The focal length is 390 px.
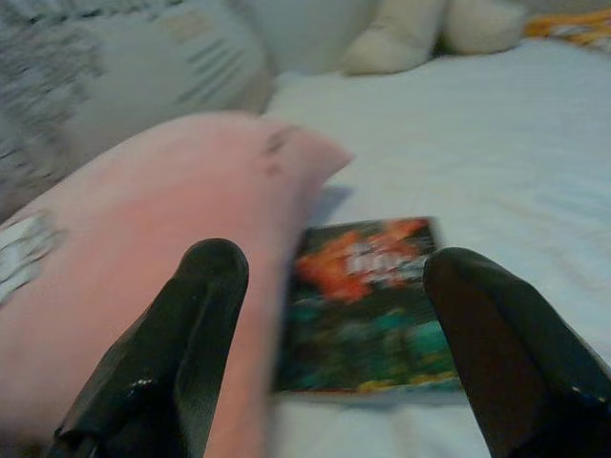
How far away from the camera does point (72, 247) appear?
261 mm

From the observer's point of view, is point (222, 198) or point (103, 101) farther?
point (103, 101)

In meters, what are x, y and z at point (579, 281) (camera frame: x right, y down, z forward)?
(0.223, 0.041, 0.320)

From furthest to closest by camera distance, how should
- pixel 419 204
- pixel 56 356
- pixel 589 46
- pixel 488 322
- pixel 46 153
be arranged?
1. pixel 589 46
2. pixel 419 204
3. pixel 46 153
4. pixel 56 356
5. pixel 488 322

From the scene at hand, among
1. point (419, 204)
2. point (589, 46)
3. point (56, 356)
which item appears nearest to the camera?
point (56, 356)

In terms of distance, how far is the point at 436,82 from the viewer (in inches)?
33.84

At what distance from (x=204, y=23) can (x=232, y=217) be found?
0.629 meters

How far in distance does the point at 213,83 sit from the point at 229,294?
0.692 metres

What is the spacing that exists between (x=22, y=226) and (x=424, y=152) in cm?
49.7

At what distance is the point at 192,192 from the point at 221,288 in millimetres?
235

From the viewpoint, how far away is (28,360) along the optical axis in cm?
22.0

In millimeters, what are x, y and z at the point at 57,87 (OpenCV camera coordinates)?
(-259, -148, 399)

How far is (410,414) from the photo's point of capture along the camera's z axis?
25.4cm

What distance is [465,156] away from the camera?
0.547 m

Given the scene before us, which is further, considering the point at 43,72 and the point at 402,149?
the point at 402,149

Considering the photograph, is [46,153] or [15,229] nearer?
[15,229]

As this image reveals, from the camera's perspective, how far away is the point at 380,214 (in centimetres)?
45.2

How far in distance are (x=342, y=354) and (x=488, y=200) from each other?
26.4 centimetres

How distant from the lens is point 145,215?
282mm

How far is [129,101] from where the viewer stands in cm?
48.1

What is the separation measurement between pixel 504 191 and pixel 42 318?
1.498 ft

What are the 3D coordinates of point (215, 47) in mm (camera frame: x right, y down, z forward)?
(-183, -361, 762)

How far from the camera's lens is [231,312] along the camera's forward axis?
0.298ft
